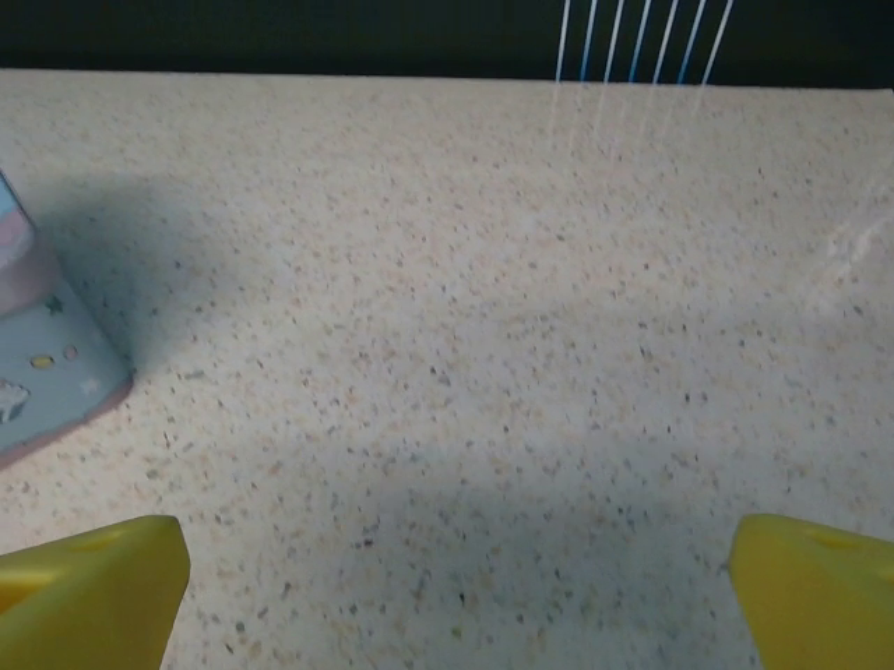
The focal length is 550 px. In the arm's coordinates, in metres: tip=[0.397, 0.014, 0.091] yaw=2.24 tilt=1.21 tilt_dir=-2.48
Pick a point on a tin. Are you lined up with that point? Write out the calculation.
Tin: at (41, 349)
Going straight down, the gripper lands at: (454, 662)
Gap right in the picture ≈ -0.136 m
Gap up in the picture ≈ 0.082 m
Picture right, in the arm's axes = (cos(yaw), sin(yaw)) = (cos(2.24), sin(2.24)) = (-0.620, 0.784)
Picture up, in the arm's axes = (-sin(yaw), cos(yaw)) = (-0.784, -0.620)
Move = gap right × picture right + gap up × picture up = -0.136 × (-0.620, 0.784) + 0.082 × (-0.784, -0.620) = (0.020, -0.157) m
Target = tip + move = (0.397, 0.014) + (0.020, -0.157) = (0.417, -0.143) m
Distance to move = √(0.020² + (-0.157)²) = 0.158 m
Lined up (within 0.02 m)? 0.158 ≥ 0.02, so no
